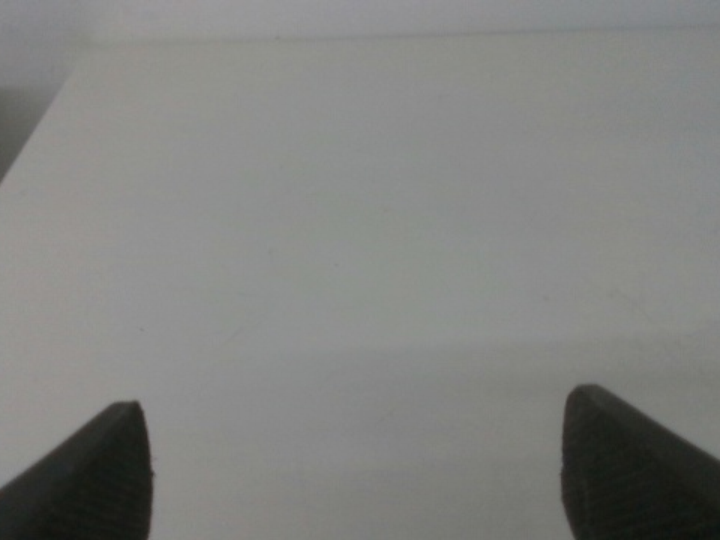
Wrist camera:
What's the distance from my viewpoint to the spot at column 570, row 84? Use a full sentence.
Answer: Relative to the camera, the spot at column 570, row 84 sits at a depth of 519 mm.
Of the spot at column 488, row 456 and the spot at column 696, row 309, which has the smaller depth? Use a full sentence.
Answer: Weighing the spot at column 488, row 456 against the spot at column 696, row 309 for camera distance, the nearer is the spot at column 488, row 456.
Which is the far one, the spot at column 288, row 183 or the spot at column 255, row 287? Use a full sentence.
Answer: Comparing how far the spot at column 288, row 183 and the spot at column 255, row 287 are from the camera, the farther is the spot at column 288, row 183.
